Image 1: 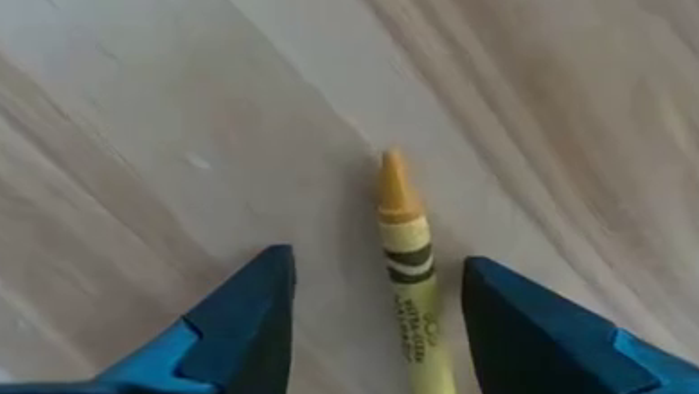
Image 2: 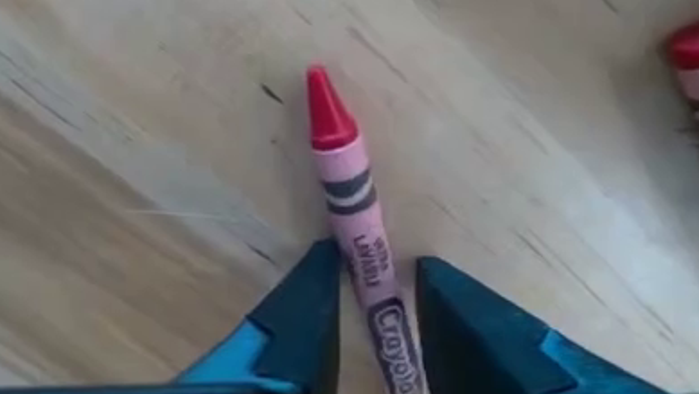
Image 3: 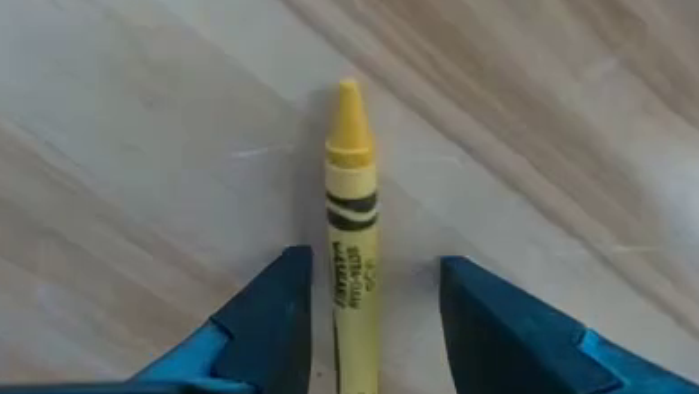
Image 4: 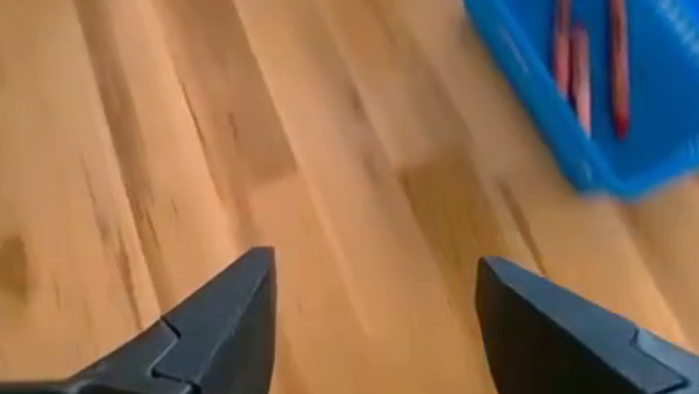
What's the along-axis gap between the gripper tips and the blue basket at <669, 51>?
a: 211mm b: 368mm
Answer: a
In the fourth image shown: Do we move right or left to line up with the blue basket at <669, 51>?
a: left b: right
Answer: b
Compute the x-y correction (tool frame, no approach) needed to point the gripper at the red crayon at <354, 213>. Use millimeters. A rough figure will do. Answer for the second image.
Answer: left: 8mm, up: 16mm
